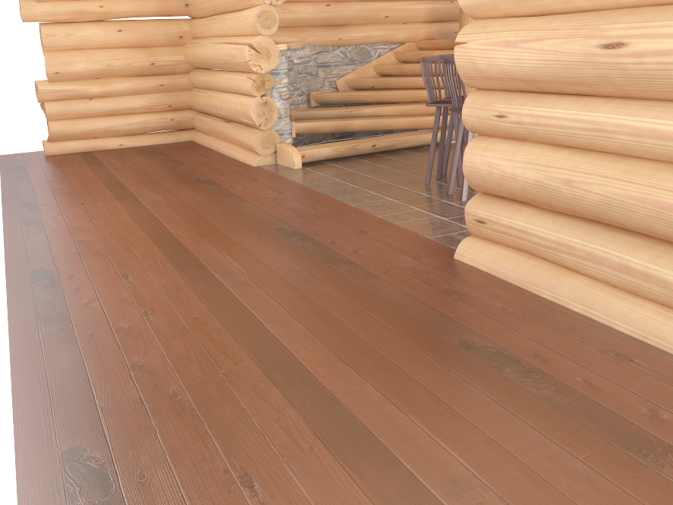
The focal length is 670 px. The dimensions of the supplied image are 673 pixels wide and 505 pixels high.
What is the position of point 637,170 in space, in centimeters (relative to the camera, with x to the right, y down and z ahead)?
(154, -42, 344)

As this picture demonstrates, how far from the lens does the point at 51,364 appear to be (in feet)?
11.5

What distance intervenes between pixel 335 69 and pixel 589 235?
715 centimetres

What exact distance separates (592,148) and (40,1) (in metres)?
9.03

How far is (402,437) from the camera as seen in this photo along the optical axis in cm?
273

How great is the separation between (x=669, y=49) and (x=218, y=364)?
2.62 metres

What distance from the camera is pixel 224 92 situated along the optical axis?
32.1 feet

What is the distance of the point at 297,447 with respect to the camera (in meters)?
2.69

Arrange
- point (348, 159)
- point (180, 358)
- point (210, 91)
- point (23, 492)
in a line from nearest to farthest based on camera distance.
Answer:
point (23, 492) → point (180, 358) → point (348, 159) → point (210, 91)

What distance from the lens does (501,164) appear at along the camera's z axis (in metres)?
4.30

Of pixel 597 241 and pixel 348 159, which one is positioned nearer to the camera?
pixel 597 241

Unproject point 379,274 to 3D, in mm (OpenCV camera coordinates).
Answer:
(294, 149, 4582)

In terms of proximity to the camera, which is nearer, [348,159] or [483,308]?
[483,308]

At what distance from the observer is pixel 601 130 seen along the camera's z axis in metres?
3.56

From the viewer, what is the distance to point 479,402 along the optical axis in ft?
9.71

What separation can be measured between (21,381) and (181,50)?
8.57 m

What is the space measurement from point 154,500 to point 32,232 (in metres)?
4.31

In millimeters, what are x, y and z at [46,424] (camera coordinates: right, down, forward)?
(-1265, 748, 2942)

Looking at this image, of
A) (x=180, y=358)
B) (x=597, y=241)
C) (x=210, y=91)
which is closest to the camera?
(x=180, y=358)

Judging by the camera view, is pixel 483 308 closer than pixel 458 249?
Yes

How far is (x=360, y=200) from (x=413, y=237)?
1.41m

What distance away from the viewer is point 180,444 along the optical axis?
2749 mm

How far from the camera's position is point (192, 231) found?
5852mm
